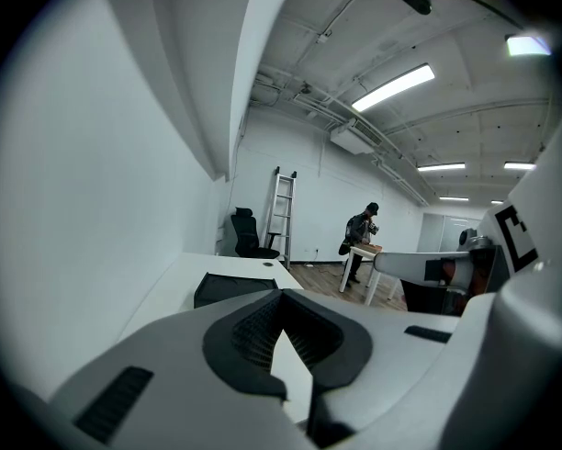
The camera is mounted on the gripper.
Roughly how far is the surface at (299, 234) from the surface at (322, 131) in the actual scene?
[A] 503 centimetres
[B] 247 centimetres
[C] 121 centimetres
[D] 1025 centimetres
[B]
What's the camera's distance to the surface at (342, 259)?
[A] 354 centimetres
[B] 680 centimetres
[A]
how far is it the surface at (223, 285) to the surface at (185, 235)
[A] 55 centimetres
[B] 18 centimetres
[C] 32 centimetres
[A]
